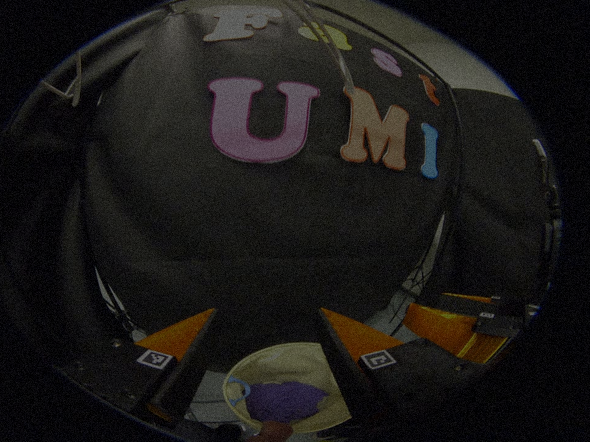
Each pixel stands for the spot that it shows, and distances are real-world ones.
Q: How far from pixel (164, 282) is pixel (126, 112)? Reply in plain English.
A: Straight line: 53.1 centimetres.
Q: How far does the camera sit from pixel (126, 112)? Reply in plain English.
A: Pixel (126, 112) sits about 27.4 centimetres away.
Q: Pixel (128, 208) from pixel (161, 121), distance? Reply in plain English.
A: roughly 25.9 centimetres
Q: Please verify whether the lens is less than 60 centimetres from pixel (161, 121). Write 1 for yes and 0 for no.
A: 1
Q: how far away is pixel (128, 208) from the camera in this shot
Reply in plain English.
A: Approximately 34.4 centimetres.
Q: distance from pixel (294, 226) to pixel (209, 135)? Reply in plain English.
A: Just about 36.1 centimetres.
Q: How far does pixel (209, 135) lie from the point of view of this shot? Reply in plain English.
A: Somewhere near 41.0 centimetres.
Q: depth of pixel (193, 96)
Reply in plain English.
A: Approximately 35.7 centimetres.
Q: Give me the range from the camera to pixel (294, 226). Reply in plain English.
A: Pixel (294, 226) sits about 55.7 centimetres away.
